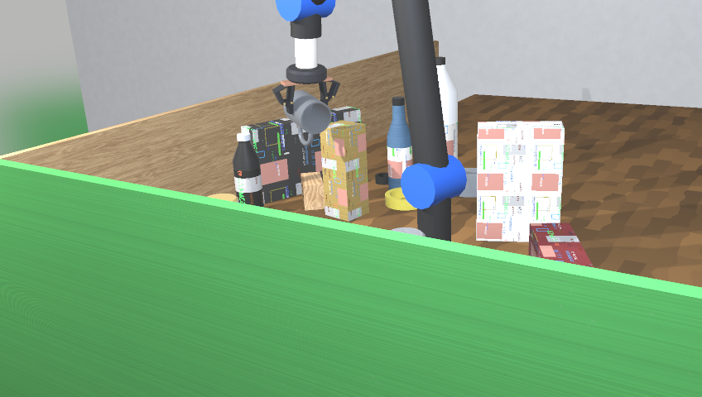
the block located at (312,191) depth estimate:
1.6 meters.
distant one of the surface at (620,141), the bottle located at (398,144):
The surface at (620,141).
the surface at (130,302)-to-surface at (550,126) depth gap:
0.4 meters.
lens-to-box located at (344,169) distance:
1.5 meters.
camera range to the surface at (274,121):
1.7 meters.
